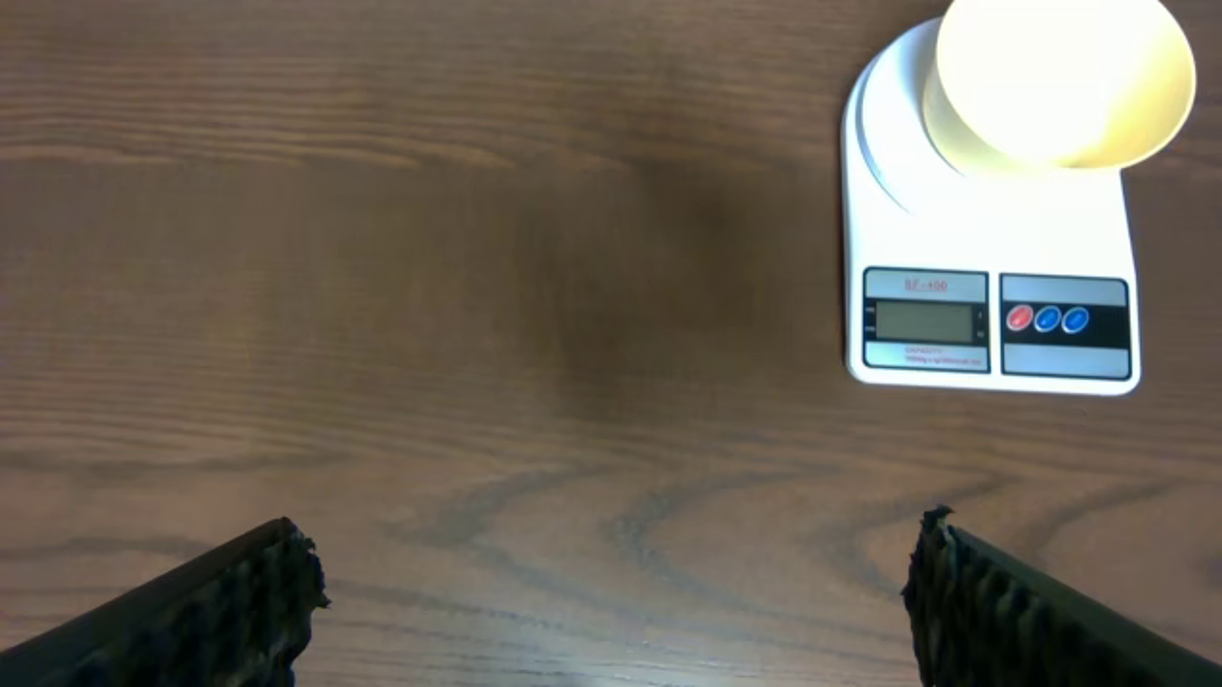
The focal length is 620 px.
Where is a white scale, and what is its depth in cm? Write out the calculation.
Location: (990, 289)
Opposite edges: (844, 210), (1122, 205)
Span in the image = √((1122 − 844)² + (210 − 205)²) = 278 px
Real span ≈ 15.3 cm
Depth = focal length × real span / span in the image = 620 × 15.3 / 278 = 34.1 cm
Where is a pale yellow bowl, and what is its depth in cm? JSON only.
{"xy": [1062, 75], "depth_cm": 32.9}
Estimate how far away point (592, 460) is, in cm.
33.6
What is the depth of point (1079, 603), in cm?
7.0
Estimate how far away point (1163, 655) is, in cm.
6.1
